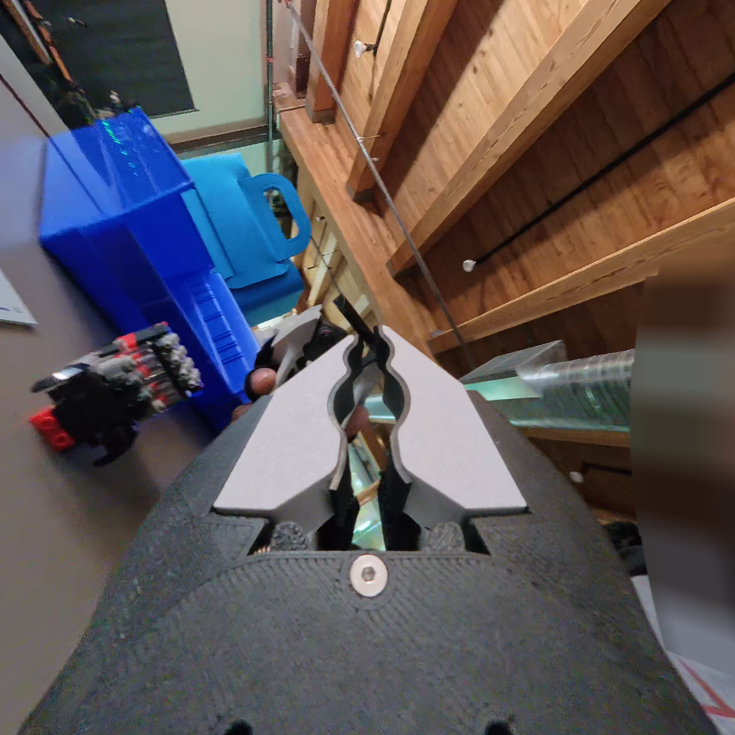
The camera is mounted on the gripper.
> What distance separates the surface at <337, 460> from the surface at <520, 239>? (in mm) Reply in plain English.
The distance of the surface at <337, 460> from the surface at <520, 239> is about 3212 millimetres.
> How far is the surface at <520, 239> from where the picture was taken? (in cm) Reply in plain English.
The estimated depth of the surface at <520, 239> from the camera is 273.9 centimetres.
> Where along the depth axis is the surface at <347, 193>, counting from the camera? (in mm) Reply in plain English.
The distance from the camera to the surface at <347, 193> is 4319 millimetres.
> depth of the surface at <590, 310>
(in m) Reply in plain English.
Along the camera's viewing axis, the surface at <590, 310> is 2.498 metres out.
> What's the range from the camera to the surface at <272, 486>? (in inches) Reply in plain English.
The camera is separated from the surface at <272, 486> by 2.7 inches.
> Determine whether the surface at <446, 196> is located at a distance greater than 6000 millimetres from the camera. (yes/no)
no
